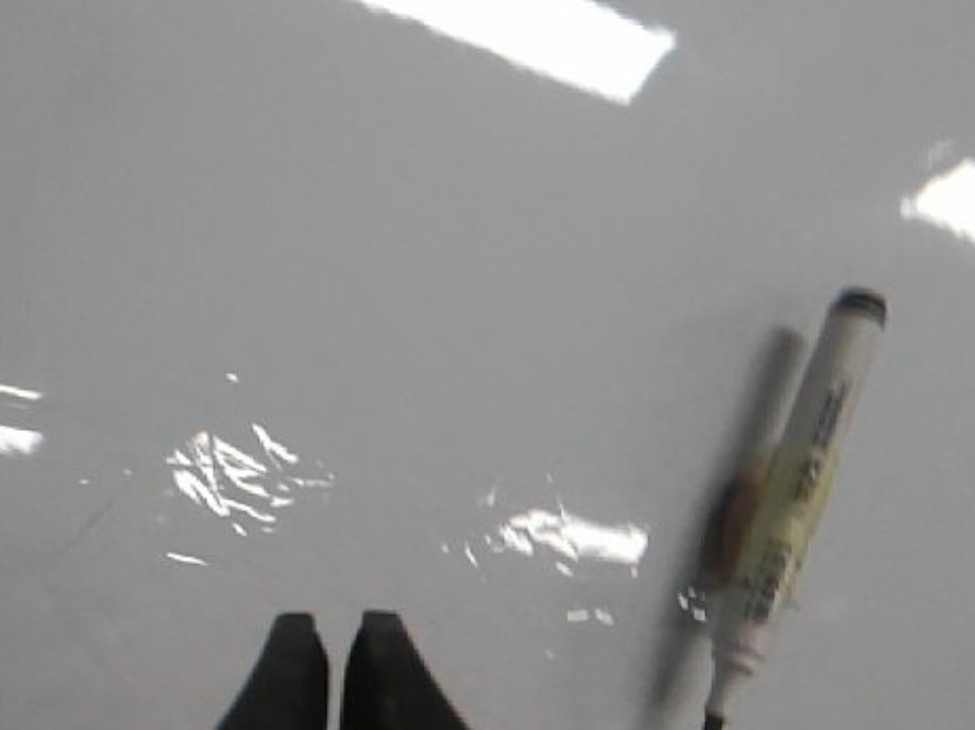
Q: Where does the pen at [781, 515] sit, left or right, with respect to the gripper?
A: Right
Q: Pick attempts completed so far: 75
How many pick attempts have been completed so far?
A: 75 pick attempts
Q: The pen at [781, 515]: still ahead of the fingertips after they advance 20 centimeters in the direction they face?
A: No
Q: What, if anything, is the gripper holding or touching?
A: The gripper does not appear to be holding anything.
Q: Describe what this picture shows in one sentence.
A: A marker-like object with a pale body and a dark end lies on a shiny grey surface with bright light reflections, while two dark gripper fingers show at the bottom edge.
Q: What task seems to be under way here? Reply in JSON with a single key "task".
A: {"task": "possibly picking something up from the surface"}
